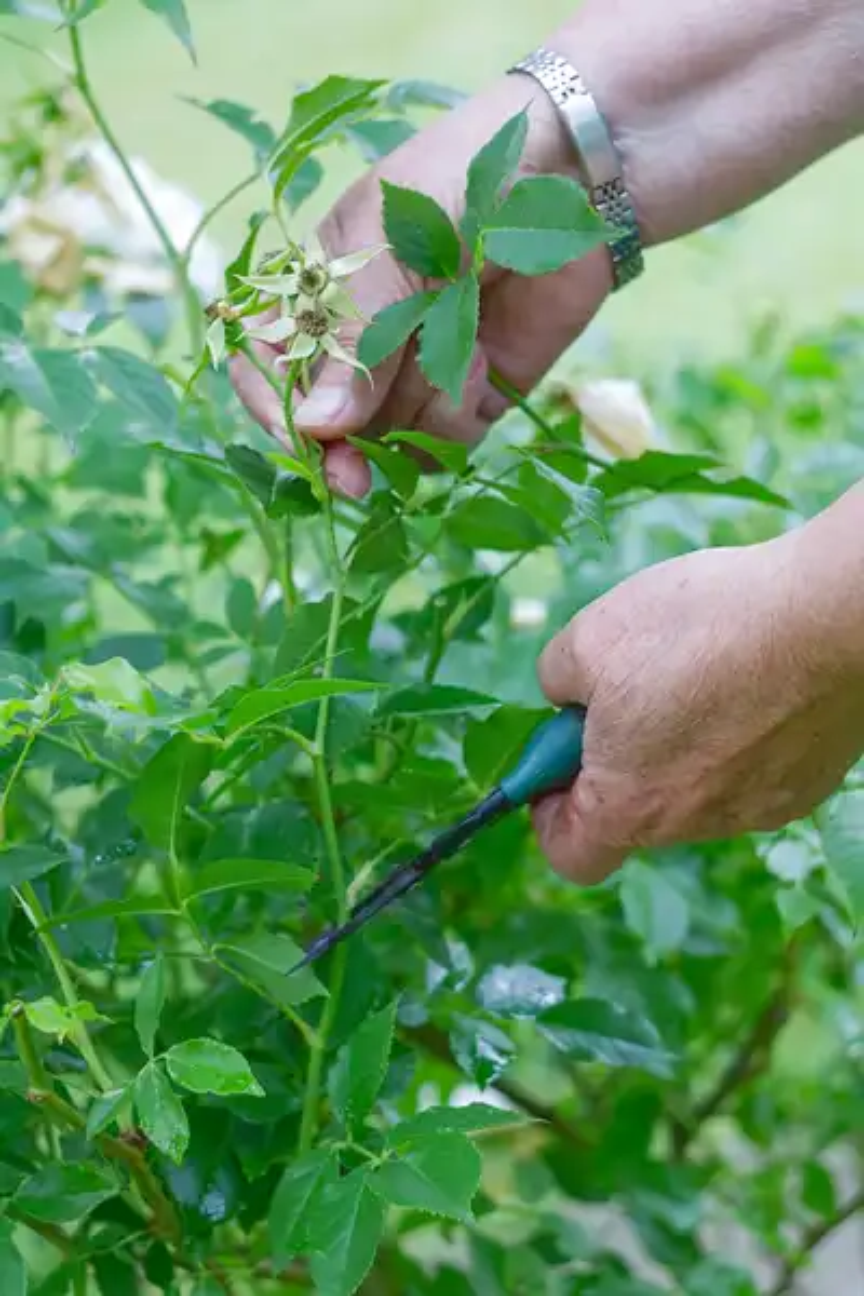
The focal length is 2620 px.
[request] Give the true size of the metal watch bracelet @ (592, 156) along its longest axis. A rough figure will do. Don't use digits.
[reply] seven centimetres
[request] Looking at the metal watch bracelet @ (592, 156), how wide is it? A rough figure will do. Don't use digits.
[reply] one centimetre
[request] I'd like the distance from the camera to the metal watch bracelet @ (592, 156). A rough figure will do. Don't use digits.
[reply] seventy-eight centimetres
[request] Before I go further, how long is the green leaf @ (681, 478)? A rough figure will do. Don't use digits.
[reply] five centimetres
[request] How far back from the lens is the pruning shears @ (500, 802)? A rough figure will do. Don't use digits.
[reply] sixty-eight centimetres
